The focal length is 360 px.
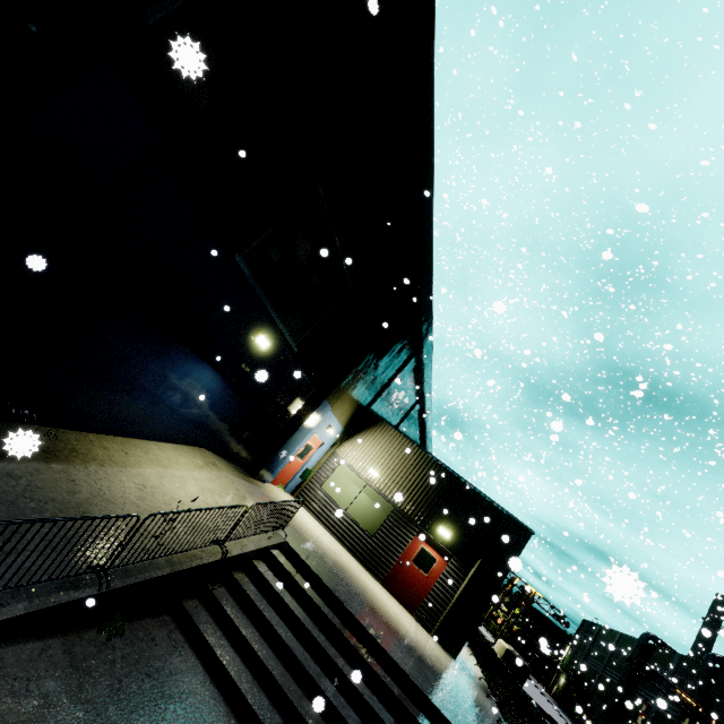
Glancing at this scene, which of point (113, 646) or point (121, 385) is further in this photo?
point (121, 385)

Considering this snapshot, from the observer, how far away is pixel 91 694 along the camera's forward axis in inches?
150

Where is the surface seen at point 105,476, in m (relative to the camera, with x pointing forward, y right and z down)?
(6.25, -4.42, 1.98)

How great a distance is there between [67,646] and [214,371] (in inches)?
219

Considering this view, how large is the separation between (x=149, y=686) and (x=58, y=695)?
46.3 inches

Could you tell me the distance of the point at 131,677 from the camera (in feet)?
14.3

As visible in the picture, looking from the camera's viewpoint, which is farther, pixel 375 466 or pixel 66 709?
pixel 375 466

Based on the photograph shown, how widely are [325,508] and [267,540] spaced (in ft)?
24.7

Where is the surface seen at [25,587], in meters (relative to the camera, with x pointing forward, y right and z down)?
(3.84, -3.57, 2.40)

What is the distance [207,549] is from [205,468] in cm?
292

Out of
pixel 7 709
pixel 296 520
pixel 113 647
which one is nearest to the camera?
pixel 7 709

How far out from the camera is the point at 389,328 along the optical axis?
13.8m

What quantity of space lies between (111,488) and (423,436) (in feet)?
79.7

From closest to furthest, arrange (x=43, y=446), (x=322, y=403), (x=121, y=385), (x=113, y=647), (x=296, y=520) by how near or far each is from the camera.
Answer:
(x=113, y=647), (x=43, y=446), (x=121, y=385), (x=296, y=520), (x=322, y=403)

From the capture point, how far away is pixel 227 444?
1070cm

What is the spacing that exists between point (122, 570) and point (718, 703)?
58585mm

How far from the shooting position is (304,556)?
335 inches

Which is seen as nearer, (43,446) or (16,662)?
(16,662)

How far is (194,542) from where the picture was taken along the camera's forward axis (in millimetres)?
6242

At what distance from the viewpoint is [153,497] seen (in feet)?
21.7

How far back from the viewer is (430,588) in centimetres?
1320

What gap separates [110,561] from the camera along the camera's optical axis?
4.81 m

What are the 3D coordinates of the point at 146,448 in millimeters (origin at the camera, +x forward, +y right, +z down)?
(7957, -4737, 1902)
